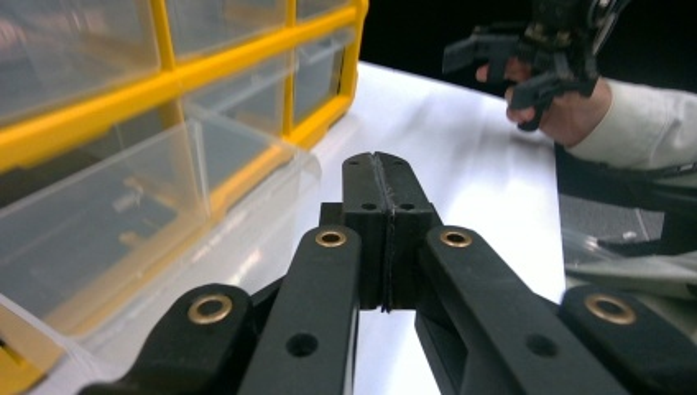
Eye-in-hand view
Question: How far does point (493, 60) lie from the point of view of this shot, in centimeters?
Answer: around 37.0 cm

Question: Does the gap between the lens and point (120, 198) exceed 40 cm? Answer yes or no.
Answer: no

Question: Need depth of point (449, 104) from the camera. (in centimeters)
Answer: around 52.8 cm

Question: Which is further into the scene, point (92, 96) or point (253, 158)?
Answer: point (253, 158)

